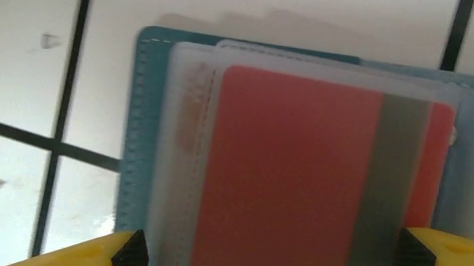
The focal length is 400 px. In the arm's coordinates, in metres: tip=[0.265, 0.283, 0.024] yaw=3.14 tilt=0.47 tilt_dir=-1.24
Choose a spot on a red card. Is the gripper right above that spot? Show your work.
Red card: pixel (294, 191)
Where the gripper would land: (271, 251)
Gap right in the picture ≈ 0.006 m
Gap up in the picture ≈ 0.015 m
Picture right, in the arm's axes = (cos(yaw), sin(yaw)) = (cos(3.14), sin(3.14)) = (-1.000, 0.002)
Picture up, in the arm's axes = (-sin(yaw), cos(yaw)) = (-0.002, -1.000)
Move = gap right * picture right + gap up * picture up = 0.006 * (-1.000, 0.002) + 0.015 * (-0.002, -1.000) = (-0.006, -0.015) m
Target = tip + move = (0.265, 0.283) + (-0.006, -0.015) = (0.259, 0.268) m
Distance to move = sqrt((-0.006)^2 + (-0.015)^2) = 0.016 m
Lined up (within 0.02 m)? 0.016 < 0.02, so yes
